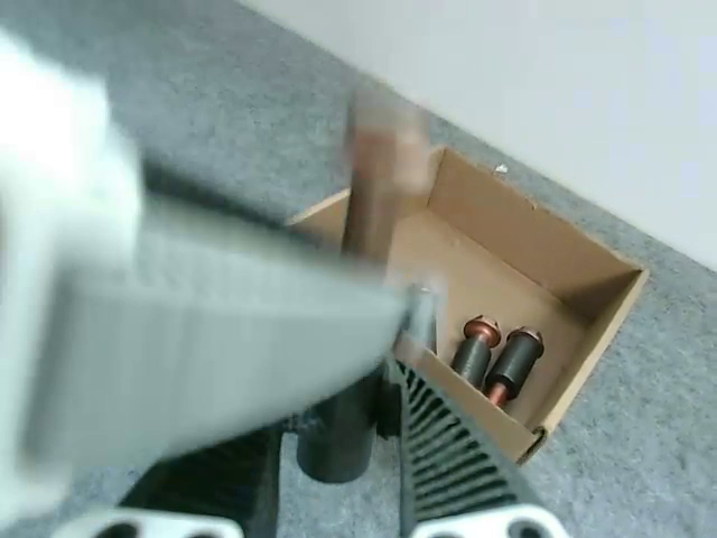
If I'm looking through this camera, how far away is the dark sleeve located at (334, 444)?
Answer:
About 11.2cm
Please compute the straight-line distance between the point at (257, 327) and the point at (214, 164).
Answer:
About 31.3cm
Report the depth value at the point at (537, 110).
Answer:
About 44.0cm
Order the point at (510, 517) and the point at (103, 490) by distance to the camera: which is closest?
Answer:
The point at (510, 517)
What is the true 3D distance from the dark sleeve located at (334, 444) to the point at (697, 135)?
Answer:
About 39.3cm
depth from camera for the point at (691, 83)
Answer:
About 36.7cm
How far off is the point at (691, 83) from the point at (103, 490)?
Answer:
About 43.5cm
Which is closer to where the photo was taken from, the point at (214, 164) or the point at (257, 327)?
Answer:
The point at (257, 327)
